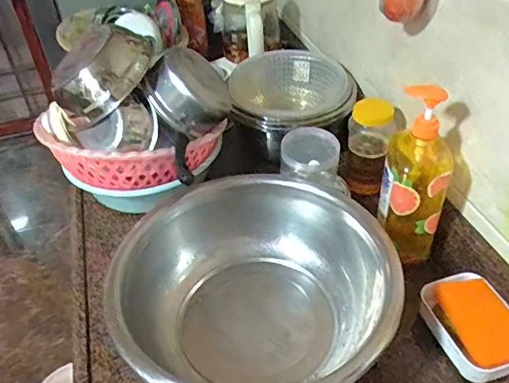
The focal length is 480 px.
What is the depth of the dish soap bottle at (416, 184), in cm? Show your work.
Edges: (432, 84), (403, 263)
True size ≈ 27.7 cm
Size in the image = sqrt((432 - 403)^2 + (263 - 84)^2) = 181 px
Depth = focal length * true size / size in the image = 480 * 27.7 / 181 = 73.5 cm
